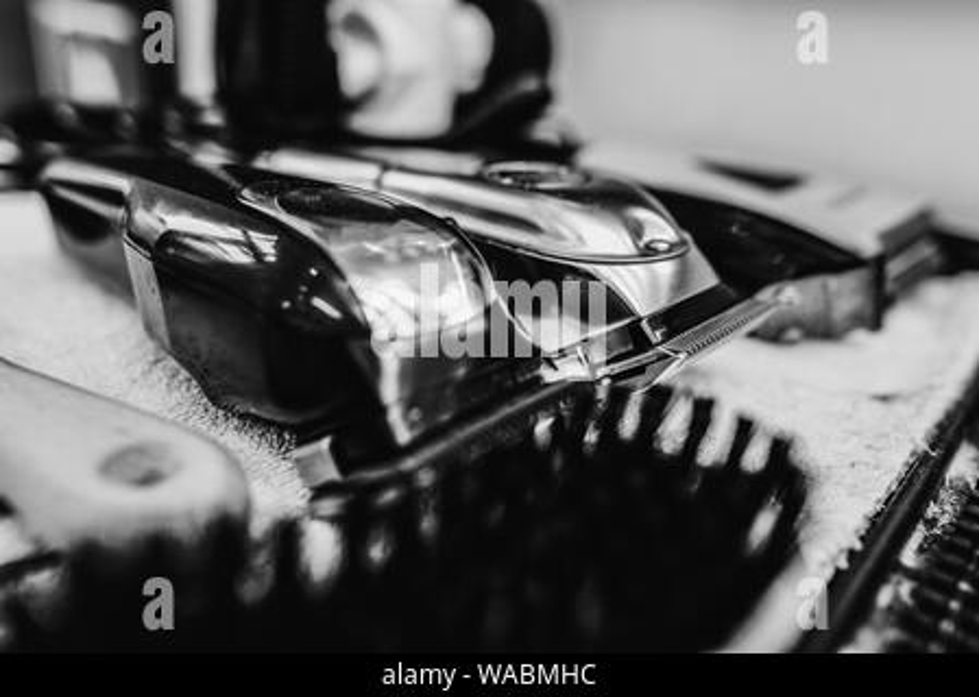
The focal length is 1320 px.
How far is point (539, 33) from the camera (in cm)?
42.8
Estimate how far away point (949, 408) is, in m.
0.293
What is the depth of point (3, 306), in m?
0.321
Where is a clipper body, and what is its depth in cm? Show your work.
Location: (794, 236)
Edge pixels: (581, 157), (938, 271)
Size in pixels = sqrt((938 - 581)^2 + (271 - 157)^2) = 375 px
Physical size: about 9.5 cm
Depth = focal length * physical size / size in pixels = 1320 * 9.5 / 375 = 33.4 cm
